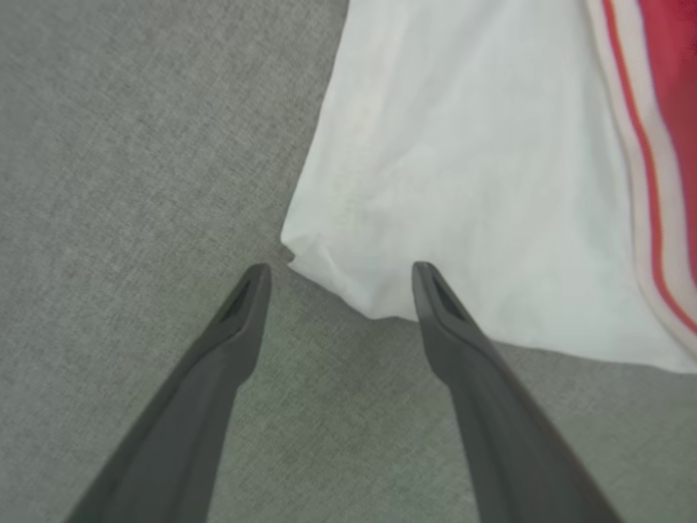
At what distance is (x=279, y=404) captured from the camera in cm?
12.3

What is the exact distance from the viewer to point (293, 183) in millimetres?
110

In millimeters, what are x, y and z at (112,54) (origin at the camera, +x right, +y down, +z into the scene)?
(-73, -65, 102)

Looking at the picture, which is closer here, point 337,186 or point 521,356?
point 337,186

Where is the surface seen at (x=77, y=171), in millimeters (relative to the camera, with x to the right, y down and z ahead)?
(-87, -29, 106)

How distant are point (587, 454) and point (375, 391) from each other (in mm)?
89

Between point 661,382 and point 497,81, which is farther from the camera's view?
point 661,382

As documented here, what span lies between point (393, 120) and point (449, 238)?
4.2 cm

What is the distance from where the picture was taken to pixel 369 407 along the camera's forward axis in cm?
12.6

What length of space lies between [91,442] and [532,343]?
0.525 ft

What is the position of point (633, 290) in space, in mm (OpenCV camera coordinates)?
(98, 10, 124)

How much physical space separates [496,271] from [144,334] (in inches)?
4.72

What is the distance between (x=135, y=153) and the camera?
0.11 m

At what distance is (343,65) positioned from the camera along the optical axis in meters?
0.10

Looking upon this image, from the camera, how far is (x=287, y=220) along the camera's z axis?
0.11 m

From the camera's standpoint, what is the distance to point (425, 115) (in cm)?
10.9

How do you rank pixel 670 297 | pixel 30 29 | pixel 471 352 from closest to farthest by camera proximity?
pixel 471 352 → pixel 30 29 → pixel 670 297

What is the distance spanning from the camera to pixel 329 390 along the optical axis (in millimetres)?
123

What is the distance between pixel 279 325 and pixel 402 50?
95 mm

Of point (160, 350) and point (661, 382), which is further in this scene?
point (661, 382)

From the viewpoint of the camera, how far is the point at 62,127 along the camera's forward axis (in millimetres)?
104

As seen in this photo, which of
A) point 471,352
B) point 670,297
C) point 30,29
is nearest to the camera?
point 471,352

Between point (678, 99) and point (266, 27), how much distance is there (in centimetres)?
13.5
